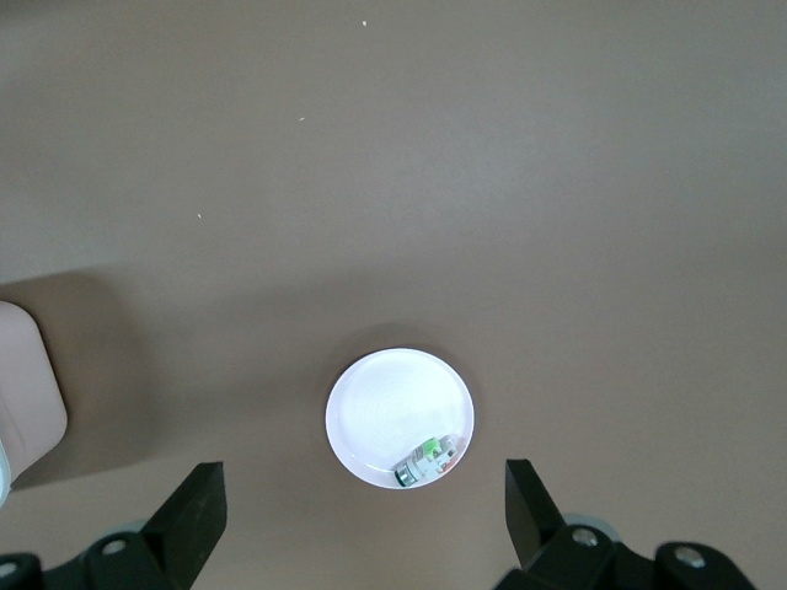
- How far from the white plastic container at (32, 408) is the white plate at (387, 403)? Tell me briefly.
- I'd say 402mm.
